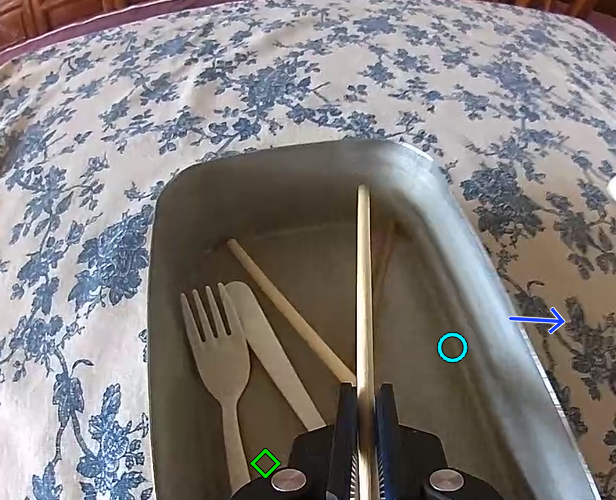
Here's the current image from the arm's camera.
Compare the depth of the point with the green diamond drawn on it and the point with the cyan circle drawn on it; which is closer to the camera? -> The point with the green diamond drawn on it.
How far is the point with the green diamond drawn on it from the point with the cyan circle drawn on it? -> ~9.6 cm.
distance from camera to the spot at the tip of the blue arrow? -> ~18.6 cm.
